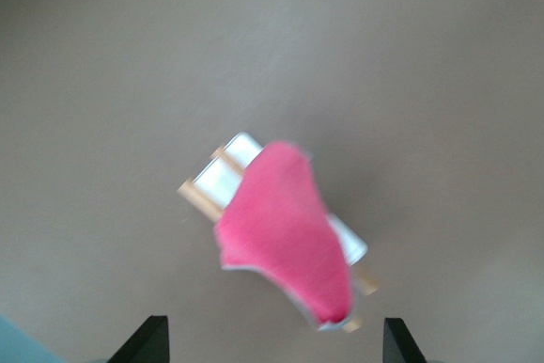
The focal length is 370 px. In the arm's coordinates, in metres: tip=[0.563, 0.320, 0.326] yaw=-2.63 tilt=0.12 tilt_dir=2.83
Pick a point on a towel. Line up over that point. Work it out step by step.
Towel: pixel (285, 239)
Where the gripper would land: (275, 217)
Gap right in the image ≈ 0.009 m
Gap up in the image ≈ -0.019 m
Image right, in the arm's axes = (cos(yaw), sin(yaw)) = (cos(-2.63), sin(-2.63)) = (-0.872, -0.490)
Image up, in the arm's axes = (-sin(yaw), cos(yaw)) = (0.490, -0.872)
Move = gap right × image right + gap up × image up = 0.009 × (-0.872, -0.490) + (-0.019) × (0.490, -0.872) = (-0.017, 0.012) m
New position = tip + move = (0.563, 0.320) + (-0.017, 0.012) = (0.546, 0.332) m
Length of the move = √((-0.017)² + 0.012²) = 0.021 m
Lined up before moving (within 0.02 m)? 0.021 ≥ 0.02, so no
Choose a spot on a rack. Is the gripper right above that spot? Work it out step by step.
Rack: pixel (232, 165)
Where the gripper would land: (275, 217)
Gap right in the image ≈ -0.056 m
Gap up in the image ≈ 0.033 m
Image right, in the arm's axes = (cos(yaw), sin(yaw)) = (cos(-2.63), sin(-2.63)) = (-0.872, -0.490)
Image up, in the arm's axes = (-sin(yaw), cos(yaw)) = (0.490, -0.872)
Move = gap right × image right + gap up × image up = -0.056 × (-0.872, -0.490) + 0.033 × (0.490, -0.872) = (0.065, -0.001) m
New position = tip + move = (0.563, 0.320) + (0.065, -0.001) = (0.628, 0.319) m
Length of the move = √(0.065² + (-0.001)²) = 0.065 m
Lined up (within 0.02 m)? 0.065 ≥ 0.02, so no
